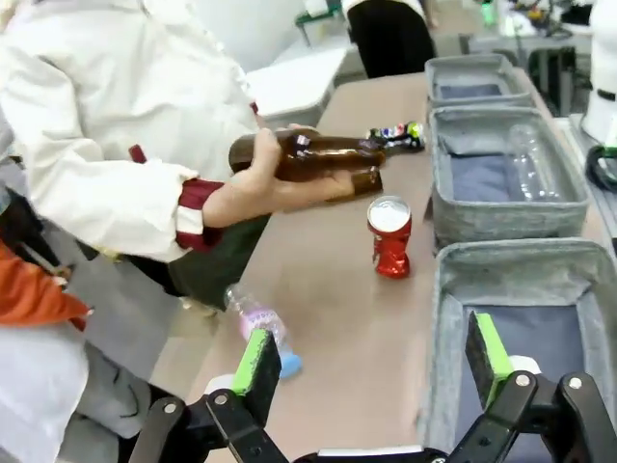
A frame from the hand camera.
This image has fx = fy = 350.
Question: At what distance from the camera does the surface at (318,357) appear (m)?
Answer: 0.44 m.

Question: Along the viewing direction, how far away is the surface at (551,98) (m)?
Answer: It's 1.82 m away.

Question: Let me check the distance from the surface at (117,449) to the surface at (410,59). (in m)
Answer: About 1.86 m.

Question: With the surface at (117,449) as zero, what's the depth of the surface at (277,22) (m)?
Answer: Just about 1.41 m.

